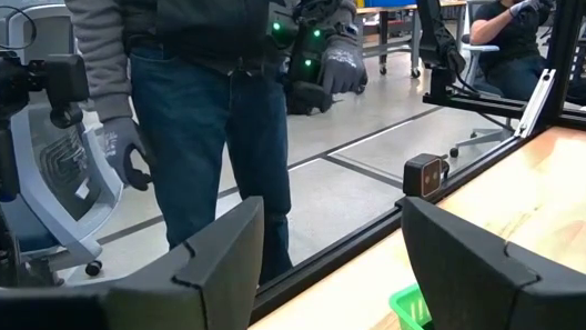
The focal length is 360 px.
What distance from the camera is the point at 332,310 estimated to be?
314 mm

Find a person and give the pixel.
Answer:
(190,59)

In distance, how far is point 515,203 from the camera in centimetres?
44.5

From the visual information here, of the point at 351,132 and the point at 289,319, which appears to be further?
the point at 351,132

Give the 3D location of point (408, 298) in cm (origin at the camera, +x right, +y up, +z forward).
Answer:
(9.0, -10.3, 28.0)

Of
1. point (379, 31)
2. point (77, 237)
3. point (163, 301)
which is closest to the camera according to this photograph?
point (163, 301)

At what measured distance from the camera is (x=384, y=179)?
2.232 meters

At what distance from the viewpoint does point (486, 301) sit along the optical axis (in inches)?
2.63

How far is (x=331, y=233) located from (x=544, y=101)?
3.994 ft

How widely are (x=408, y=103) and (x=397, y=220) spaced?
3585mm

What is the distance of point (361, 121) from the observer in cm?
332.1

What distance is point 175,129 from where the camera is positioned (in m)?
0.655

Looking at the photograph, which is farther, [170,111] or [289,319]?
[170,111]

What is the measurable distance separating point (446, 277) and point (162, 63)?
62.4 cm

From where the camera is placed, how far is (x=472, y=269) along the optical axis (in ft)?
0.234

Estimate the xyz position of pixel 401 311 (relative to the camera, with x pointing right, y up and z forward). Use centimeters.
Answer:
(7.8, -10.6, 26.2)

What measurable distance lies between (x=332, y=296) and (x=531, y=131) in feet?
1.805

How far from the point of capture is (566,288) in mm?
56
